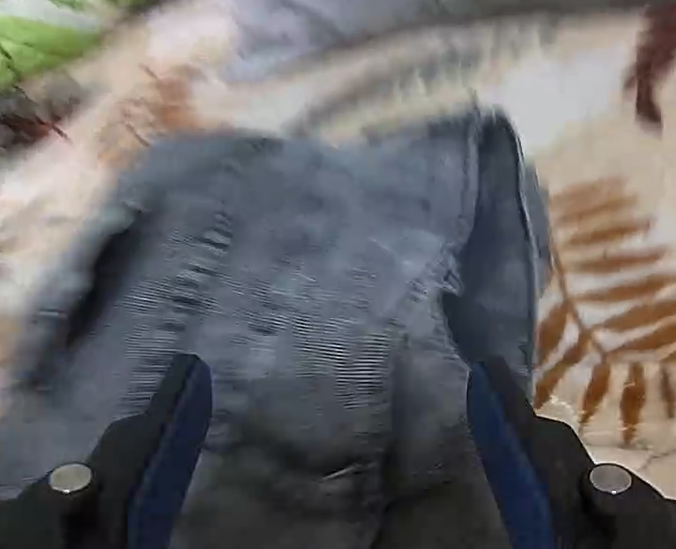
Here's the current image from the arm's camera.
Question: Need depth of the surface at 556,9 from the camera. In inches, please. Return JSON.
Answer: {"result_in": 14.1}

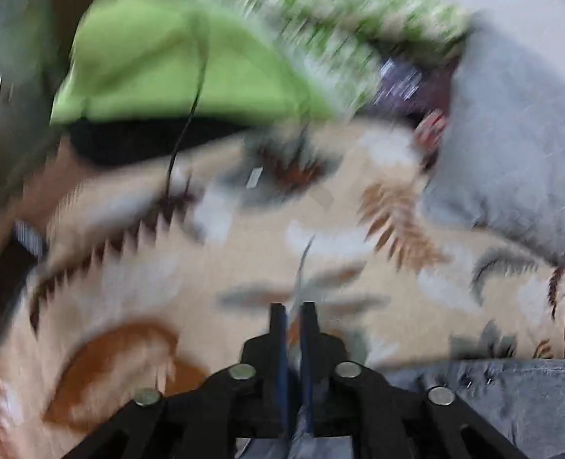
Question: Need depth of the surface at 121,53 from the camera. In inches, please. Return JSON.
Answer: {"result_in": 9.7}

